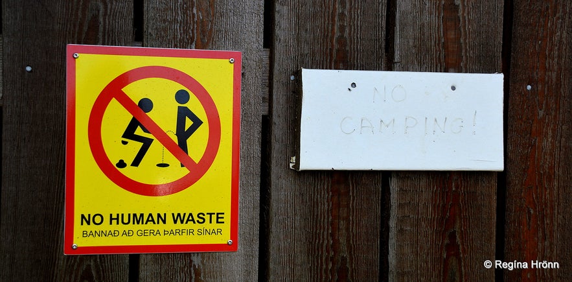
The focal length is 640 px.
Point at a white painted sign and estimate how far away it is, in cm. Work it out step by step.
Pixel: (401, 121)
Endpoints: (300, 119), (502, 121)
Size in the image = √((502 - 300)² + (121 - 119)²) = 202 px
Physical size ≈ 26.0 cm
Depth = focal length · physical size / size in the image = 640 · 26.0 / 202 = 82.4 cm
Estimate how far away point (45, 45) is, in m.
0.791
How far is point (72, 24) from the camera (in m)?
0.792
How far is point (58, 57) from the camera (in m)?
0.791
